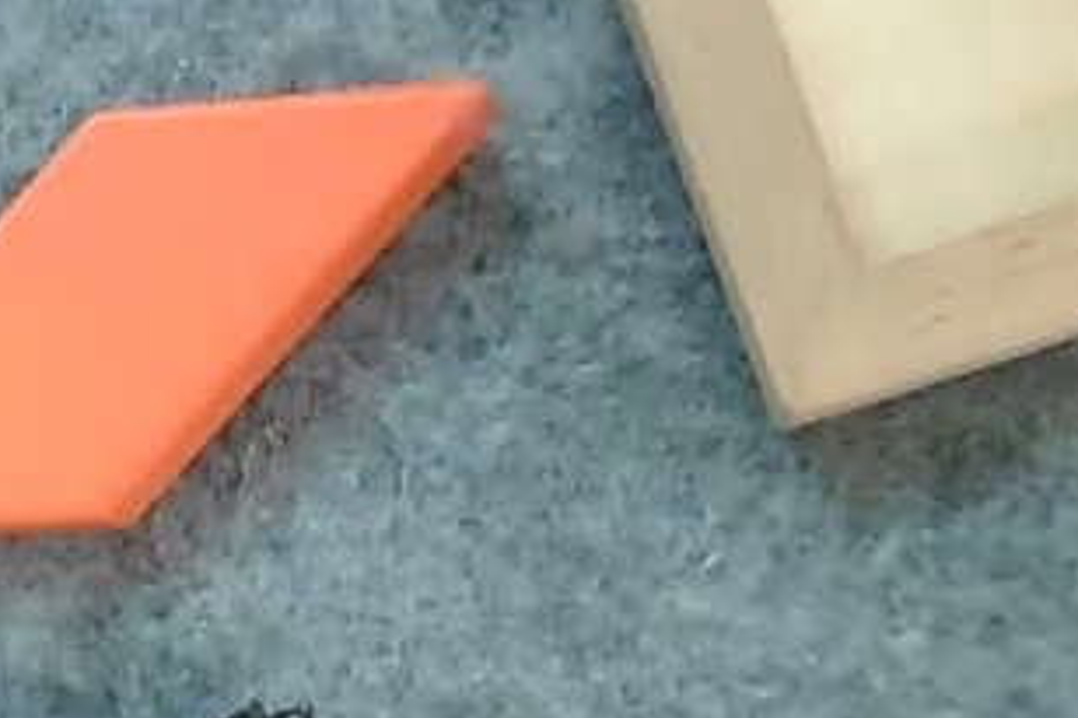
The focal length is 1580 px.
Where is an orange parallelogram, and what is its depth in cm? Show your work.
Pixel: (117, 309)
Endpoints: (8, 212), (231, 415)
Span in the image = √((231 - 8)² + (415 - 212)²) = 302 px
Real span ≈ 2.6 cm
Distance from the camera = focal length × real span / span in the image = 1580 × 2.6 / 302 = 13.6 cm
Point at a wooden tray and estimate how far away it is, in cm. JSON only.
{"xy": [845, 285], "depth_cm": 12.1}
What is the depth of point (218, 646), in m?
0.137
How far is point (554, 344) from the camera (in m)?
0.133
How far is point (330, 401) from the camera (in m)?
0.137
